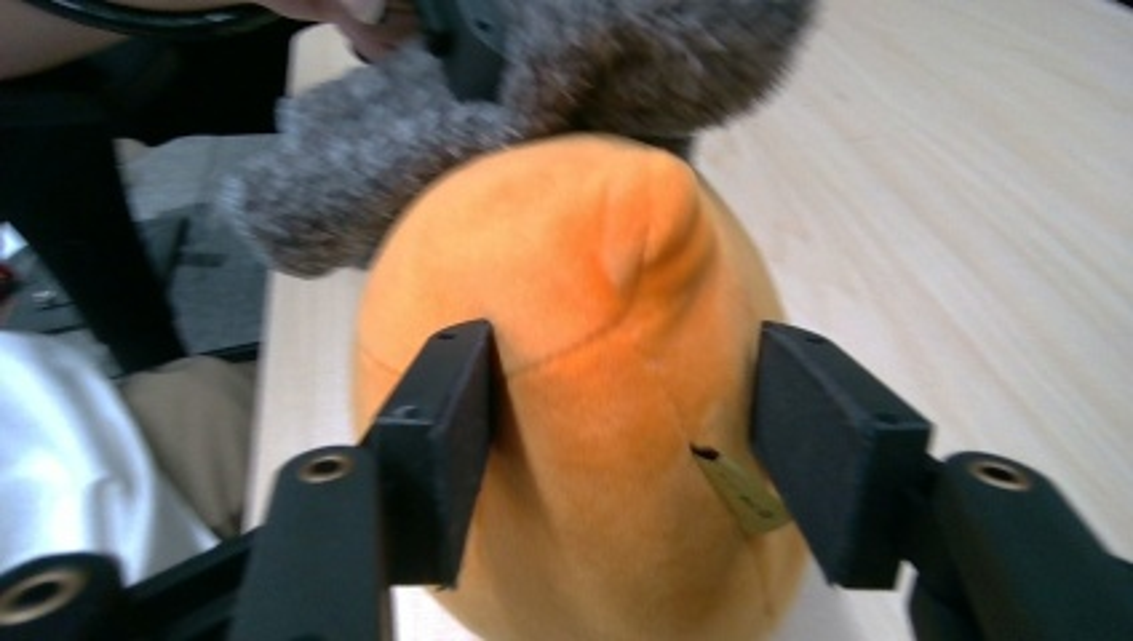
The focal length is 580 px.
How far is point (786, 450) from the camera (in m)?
0.087
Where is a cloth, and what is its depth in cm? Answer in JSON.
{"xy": [89, 500], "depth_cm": 25.5}
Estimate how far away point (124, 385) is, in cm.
33.1
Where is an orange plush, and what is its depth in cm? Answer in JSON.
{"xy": [573, 241], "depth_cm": 11.0}
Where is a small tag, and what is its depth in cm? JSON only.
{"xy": [757, 508], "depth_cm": 9.4}
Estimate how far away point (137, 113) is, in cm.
33.4
